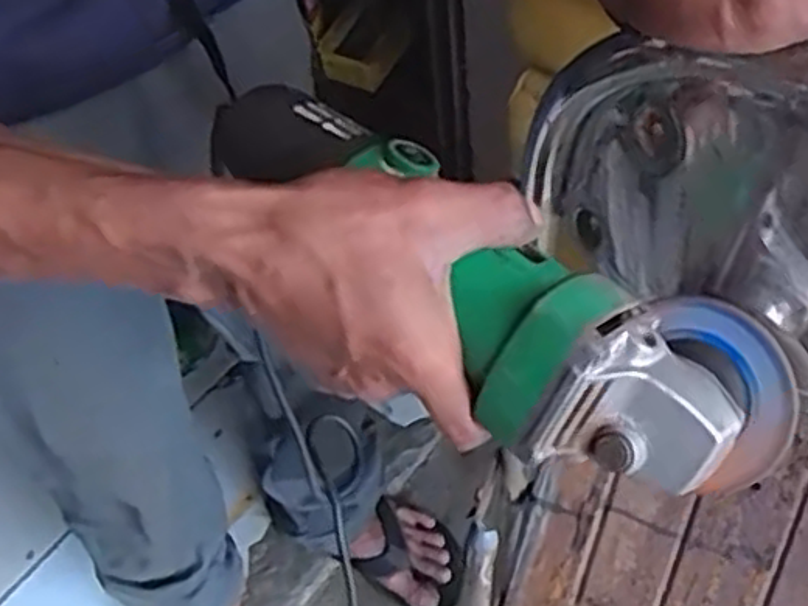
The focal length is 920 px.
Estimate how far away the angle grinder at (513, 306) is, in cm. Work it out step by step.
Edge pixels: (212, 153), (787, 454)
True size ≈ 26.8 cm
Apparent size = sqrt((787 - 212)^2 + (454 - 153)^2) = 649 px
Depth = focal length * true size / apparent size = 920 * 26.8 / 649 = 38.0 cm
